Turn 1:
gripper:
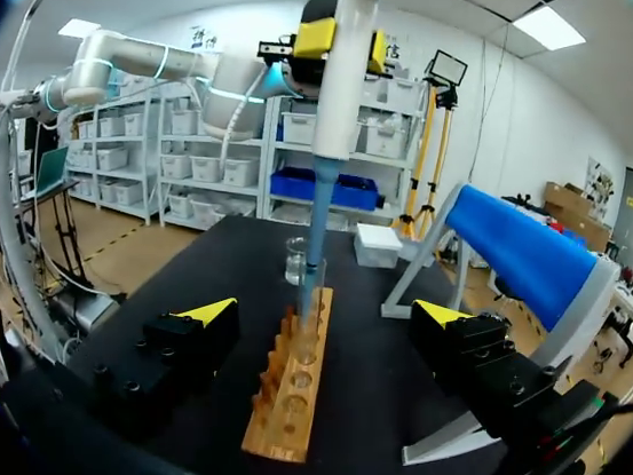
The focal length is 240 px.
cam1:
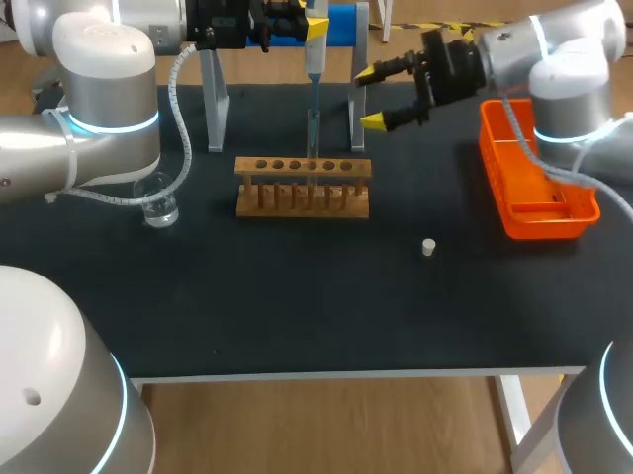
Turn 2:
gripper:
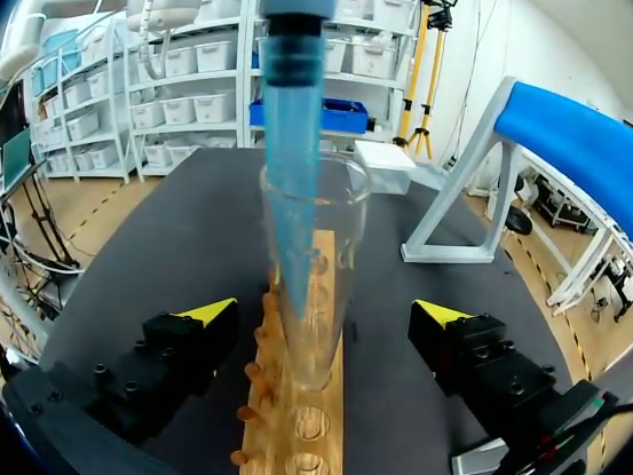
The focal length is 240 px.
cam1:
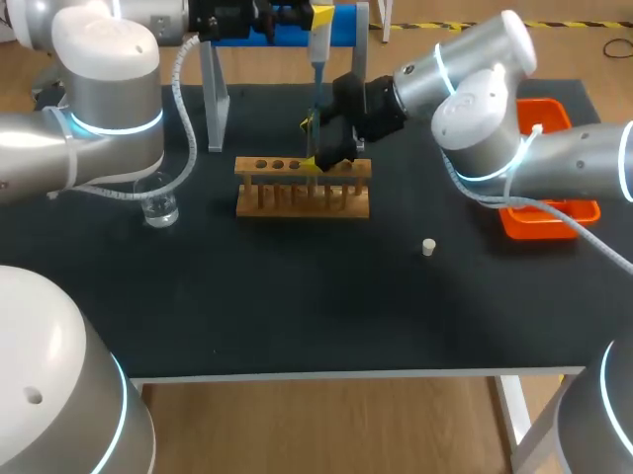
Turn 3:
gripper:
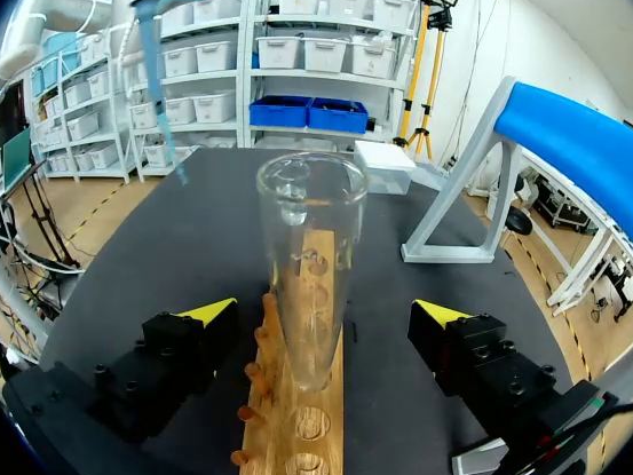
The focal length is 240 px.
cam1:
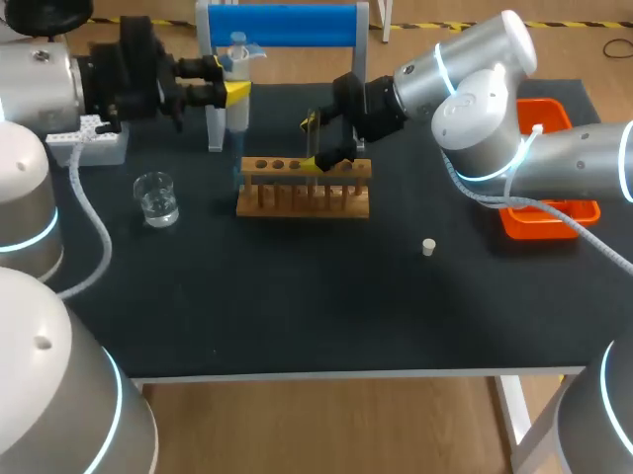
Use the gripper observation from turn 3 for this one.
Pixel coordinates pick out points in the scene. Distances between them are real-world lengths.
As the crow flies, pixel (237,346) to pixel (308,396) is 126 millimeters.
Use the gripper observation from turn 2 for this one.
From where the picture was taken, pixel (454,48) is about 1462 millimeters away.
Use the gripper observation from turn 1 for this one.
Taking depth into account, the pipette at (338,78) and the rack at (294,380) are 257 millimeters apart.
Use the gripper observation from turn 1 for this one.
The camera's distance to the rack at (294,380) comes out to 212 millimeters.
